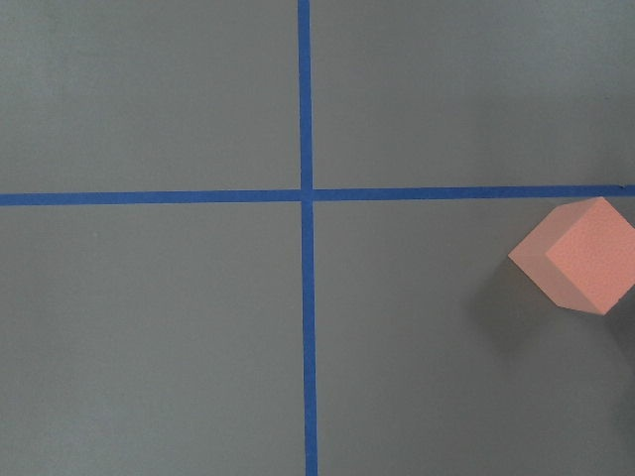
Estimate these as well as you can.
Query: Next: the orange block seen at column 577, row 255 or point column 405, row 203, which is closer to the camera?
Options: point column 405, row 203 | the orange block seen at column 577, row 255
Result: the orange block seen at column 577, row 255
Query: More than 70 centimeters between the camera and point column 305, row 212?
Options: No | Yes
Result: No
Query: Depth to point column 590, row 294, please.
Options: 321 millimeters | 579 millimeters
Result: 321 millimeters
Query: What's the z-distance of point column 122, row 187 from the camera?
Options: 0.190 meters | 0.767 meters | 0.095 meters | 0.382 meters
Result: 0.382 meters
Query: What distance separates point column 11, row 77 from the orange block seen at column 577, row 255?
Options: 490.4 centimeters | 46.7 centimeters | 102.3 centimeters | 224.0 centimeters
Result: 46.7 centimeters
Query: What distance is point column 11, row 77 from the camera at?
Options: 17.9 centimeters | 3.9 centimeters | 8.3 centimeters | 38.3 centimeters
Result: 38.3 centimeters
